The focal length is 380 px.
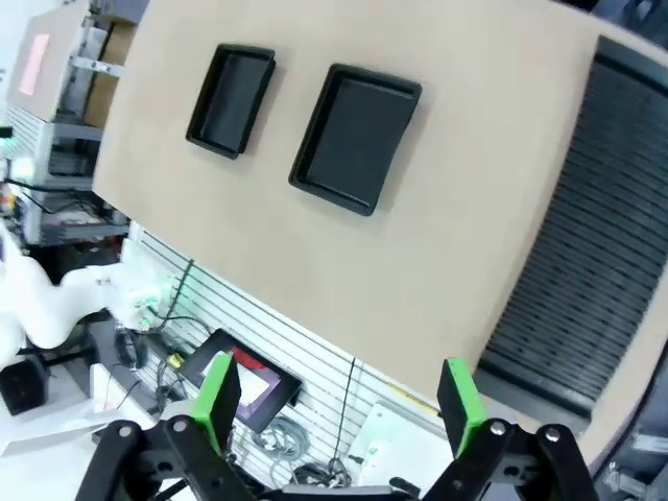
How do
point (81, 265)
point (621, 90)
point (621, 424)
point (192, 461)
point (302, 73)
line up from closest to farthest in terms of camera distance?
point (192, 461), point (621, 90), point (621, 424), point (302, 73), point (81, 265)

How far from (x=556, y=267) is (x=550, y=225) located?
5.1cm

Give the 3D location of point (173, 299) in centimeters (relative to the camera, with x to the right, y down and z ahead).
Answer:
(-40.7, 9.7, 89.0)

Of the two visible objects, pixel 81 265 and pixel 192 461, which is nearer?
pixel 192 461

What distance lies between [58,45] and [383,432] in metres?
2.03

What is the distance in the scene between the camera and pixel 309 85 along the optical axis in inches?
21.02

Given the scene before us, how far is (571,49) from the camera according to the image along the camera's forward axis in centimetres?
36.4

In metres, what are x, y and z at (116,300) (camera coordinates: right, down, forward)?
(-0.539, 0.097, 0.816)

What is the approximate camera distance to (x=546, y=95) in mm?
392

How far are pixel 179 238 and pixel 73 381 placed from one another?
2.80 m

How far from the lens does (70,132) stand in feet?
4.60

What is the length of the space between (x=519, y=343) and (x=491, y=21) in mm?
433

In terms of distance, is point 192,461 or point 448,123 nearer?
point 192,461

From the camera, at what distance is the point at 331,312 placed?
0.56m

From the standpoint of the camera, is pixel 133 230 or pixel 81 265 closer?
pixel 133 230

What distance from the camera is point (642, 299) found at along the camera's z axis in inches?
13.56

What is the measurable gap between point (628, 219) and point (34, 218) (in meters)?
2.12

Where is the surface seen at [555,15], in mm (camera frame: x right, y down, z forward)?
(303, -335, 363)

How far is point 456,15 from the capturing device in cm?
42.5

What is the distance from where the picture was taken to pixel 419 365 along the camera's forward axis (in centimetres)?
50.4

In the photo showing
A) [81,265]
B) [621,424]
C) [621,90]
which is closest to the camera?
[621,90]

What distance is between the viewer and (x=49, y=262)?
7.311 feet

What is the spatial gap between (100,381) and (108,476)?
1.40 meters
